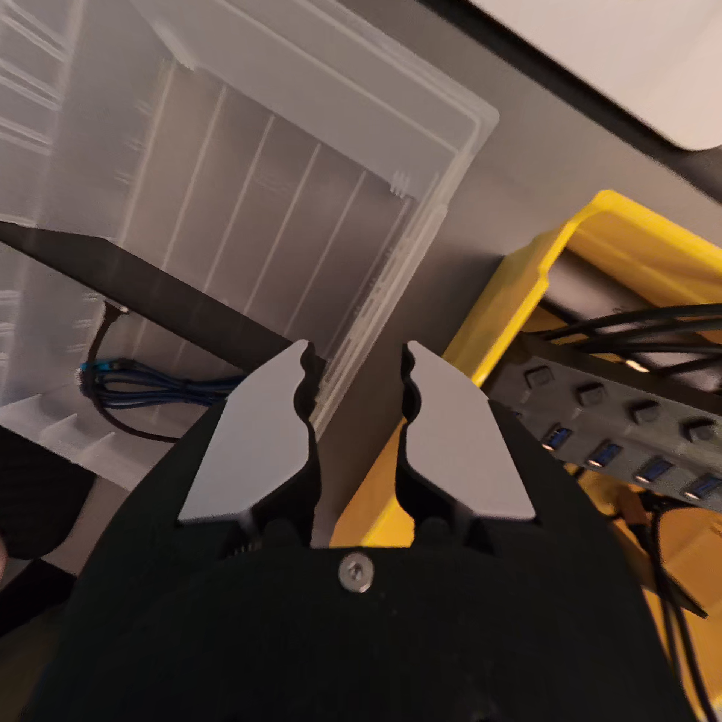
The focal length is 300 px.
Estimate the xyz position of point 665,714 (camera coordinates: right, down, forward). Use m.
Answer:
(0.040, 0.046, 0.040)

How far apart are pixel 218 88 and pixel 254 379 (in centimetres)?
21.3

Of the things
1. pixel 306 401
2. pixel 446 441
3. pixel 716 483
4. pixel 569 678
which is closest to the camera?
pixel 569 678

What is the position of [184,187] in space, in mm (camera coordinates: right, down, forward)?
(-124, -122, 213)

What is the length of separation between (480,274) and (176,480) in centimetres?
21.1

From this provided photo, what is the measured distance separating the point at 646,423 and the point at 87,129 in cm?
32.5

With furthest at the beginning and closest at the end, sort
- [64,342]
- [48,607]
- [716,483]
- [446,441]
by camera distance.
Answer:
[48,607] → [64,342] → [716,483] → [446,441]

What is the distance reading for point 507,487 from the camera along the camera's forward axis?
68mm

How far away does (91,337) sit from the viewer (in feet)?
0.822

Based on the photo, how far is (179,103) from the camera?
20.0 centimetres

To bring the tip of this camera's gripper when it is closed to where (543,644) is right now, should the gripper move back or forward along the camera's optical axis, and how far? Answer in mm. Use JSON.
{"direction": "back", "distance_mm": 103}

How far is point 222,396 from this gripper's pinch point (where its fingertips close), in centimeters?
14.8

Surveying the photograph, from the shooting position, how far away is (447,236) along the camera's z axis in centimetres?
20.9

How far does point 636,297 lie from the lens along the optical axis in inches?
5.85

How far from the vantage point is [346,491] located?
0.885ft

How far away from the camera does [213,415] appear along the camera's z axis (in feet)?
0.288

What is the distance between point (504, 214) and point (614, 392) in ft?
0.450

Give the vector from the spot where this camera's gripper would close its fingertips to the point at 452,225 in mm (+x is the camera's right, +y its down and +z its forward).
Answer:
(64, -86, 62)

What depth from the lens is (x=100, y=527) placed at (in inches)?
11.97

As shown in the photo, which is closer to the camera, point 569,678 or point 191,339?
point 569,678

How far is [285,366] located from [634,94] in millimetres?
255

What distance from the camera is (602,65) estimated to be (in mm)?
175

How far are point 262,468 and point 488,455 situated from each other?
0.181 feet

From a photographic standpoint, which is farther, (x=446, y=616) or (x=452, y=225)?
(x=452, y=225)

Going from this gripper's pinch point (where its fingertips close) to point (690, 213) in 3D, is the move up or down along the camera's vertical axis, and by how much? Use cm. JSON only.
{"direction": "up", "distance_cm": 8.8}

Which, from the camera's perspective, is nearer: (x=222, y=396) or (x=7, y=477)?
(x=222, y=396)

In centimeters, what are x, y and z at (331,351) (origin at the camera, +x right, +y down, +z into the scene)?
(-2.3, -0.7, 23.7)
